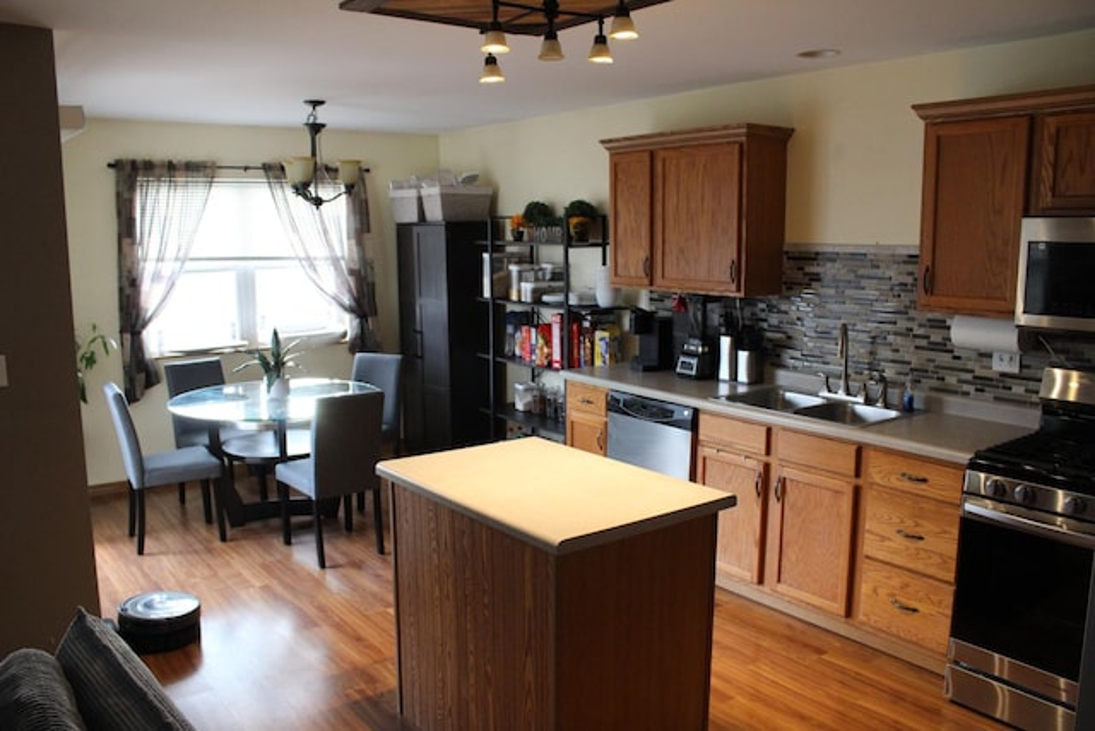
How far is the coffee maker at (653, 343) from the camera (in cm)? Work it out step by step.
Opposite edges: (651, 311), (654, 370)
Actual size: about 33.0 cm
Apparent size = sqrt((654 - 651)^2 + (370 - 311)^2) = 59 px
Focal length: about 910 px
Distance = focal length * actual size / apparent size = 910 * 33.0 / 59 = 509.0 cm
